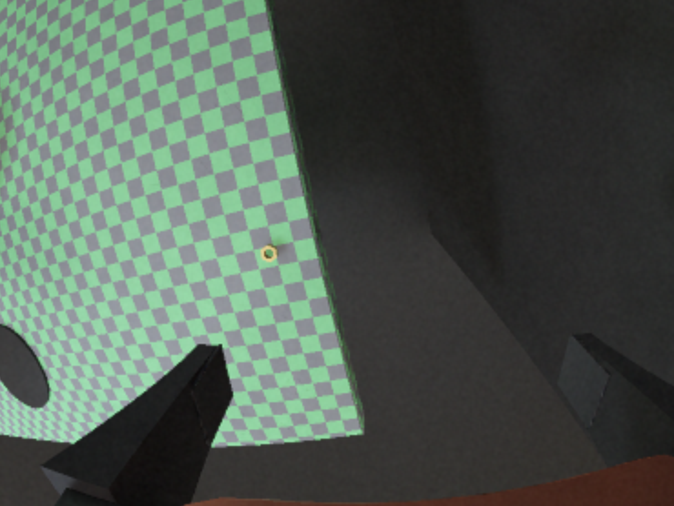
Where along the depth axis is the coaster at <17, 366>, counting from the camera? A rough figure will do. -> The depth is 28 cm.
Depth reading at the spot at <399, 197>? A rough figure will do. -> 82 cm.
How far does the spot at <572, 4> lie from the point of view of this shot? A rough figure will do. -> Its depth is about 15 cm.
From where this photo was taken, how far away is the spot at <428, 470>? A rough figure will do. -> The depth is 107 cm.
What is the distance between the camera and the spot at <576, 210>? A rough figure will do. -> Depth: 21 cm.
